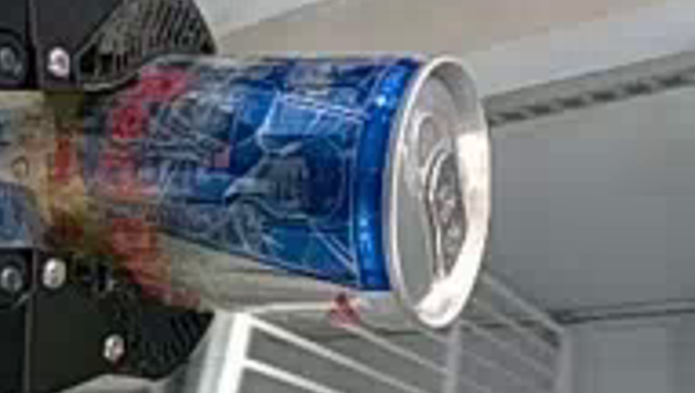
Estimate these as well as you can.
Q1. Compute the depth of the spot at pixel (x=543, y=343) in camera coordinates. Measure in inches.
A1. Estimated at 22.6 inches.

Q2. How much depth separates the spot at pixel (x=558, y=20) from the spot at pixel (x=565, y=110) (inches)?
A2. Close to 1.9 inches.

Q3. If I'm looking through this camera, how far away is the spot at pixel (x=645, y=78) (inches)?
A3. Roughly 11.7 inches from the viewpoint.

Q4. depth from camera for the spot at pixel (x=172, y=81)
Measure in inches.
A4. 5.9 inches or so.

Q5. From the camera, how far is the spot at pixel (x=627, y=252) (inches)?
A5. Estimated at 18.1 inches.

